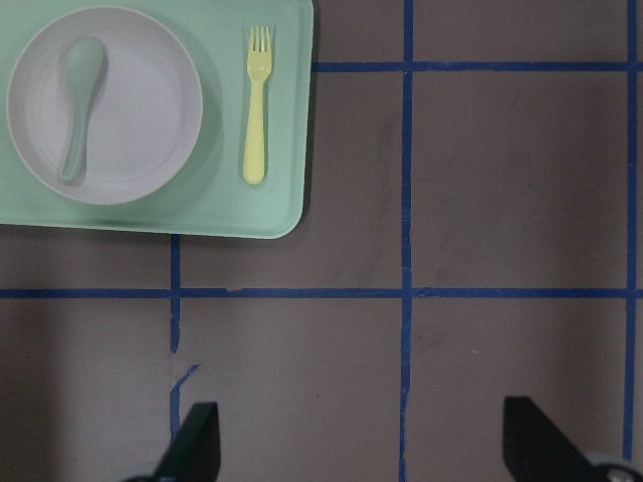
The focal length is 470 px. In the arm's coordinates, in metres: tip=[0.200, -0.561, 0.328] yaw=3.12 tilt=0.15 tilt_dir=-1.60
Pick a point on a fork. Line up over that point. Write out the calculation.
Fork: at (259, 50)
Where the gripper would land: (338, 312)
Gap right in the image ≈ -0.076 m
Gap up in the image ≈ 0.273 m
Image right, in the arm's axes = (cos(yaw), sin(yaw)) = (cos(3.12), sin(3.12)) = (-1.000, 0.022)
Image up, in the arm's axes = (-sin(yaw), cos(yaw)) = (-0.022, -1.000)
Move = gap right × image right + gap up × image up = -0.076 × (-1.000, 0.022) + 0.273 × (-0.022, -1.000) = (0.070, -0.275) m
New position = tip + move = (0.200, -0.561) + (0.070, -0.275) = (0.270, -0.836) m
Length of the move = √(0.070² + (-0.275)²) = 0.284 m
Lined up already (within 0.02 m)? 0.284 ≥ 0.02, so no
